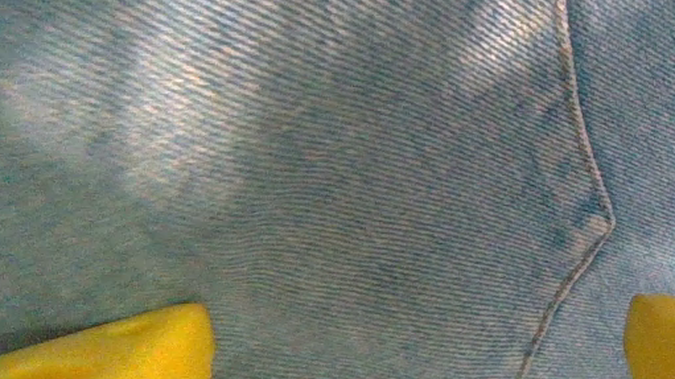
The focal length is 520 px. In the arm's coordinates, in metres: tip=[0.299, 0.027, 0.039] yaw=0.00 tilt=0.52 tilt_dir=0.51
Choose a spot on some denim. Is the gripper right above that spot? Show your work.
Denim: pixel (407, 91)
Where the gripper would land: (396, 308)
Gap right in the picture: about 0.003 m
Gap up in the picture: about 0.041 m
Picture right, in the arm's axes = (cos(yaw), sin(yaw)) = (cos(0.00), sin(0.00)) = (1.000, 0.000)
Picture up, in the arm's axes = (-sin(yaw), cos(yaw)) = (0.000, 1.000)
Move = gap right * picture right + gap up * picture up = 0.003 * (1.000, 0.000) + 0.041 * (0.000, 1.000) = (0.003, 0.041) m
Target = tip + move = (0.299, 0.027) + (0.003, 0.041) = (0.302, 0.068) m
Distance to move = sqrt(0.003^2 + 0.041^2) = 0.041 m
Lined up (within 0.02 m)? 0.041 >= 0.02, so no
